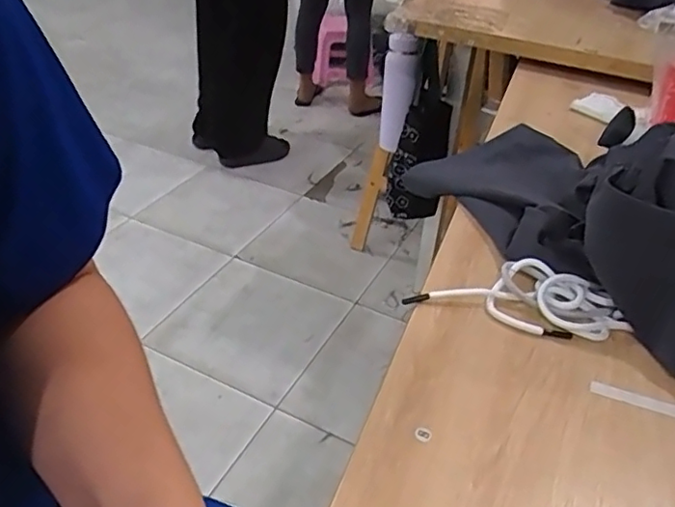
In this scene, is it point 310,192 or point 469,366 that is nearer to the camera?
point 469,366

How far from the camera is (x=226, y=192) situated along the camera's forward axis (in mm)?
2099

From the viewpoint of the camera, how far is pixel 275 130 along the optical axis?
241.7 centimetres

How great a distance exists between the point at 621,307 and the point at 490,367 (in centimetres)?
12.5

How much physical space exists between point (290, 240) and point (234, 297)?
0.310 metres

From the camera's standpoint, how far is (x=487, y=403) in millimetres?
424

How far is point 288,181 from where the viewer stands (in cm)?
213.5

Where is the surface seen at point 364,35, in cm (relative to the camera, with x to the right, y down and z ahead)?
(11.5, -95.0, 259.4)

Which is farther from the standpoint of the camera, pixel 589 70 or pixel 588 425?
pixel 589 70

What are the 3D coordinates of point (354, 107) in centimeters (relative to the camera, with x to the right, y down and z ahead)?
(7.6, -65.5, 268.0)

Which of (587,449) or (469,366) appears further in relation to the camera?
(469,366)

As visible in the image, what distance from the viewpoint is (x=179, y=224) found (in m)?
1.977

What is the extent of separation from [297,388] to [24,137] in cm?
119.1

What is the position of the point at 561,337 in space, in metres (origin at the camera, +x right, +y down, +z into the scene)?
(0.180, 0.067, 0.482)

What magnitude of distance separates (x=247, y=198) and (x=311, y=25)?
1.064 m

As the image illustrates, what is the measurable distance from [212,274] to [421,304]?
1.305 meters

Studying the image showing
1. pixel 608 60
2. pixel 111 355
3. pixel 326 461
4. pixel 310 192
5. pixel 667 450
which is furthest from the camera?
pixel 310 192

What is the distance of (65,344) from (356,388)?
3.713ft

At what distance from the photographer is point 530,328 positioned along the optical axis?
1.600 feet

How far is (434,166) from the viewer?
2.299 feet

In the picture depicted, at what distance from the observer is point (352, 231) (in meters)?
1.926

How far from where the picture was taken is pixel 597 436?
414mm

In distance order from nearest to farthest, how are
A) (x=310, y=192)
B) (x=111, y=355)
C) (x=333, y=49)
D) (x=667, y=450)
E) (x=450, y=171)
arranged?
1. (x=111, y=355)
2. (x=667, y=450)
3. (x=450, y=171)
4. (x=310, y=192)
5. (x=333, y=49)
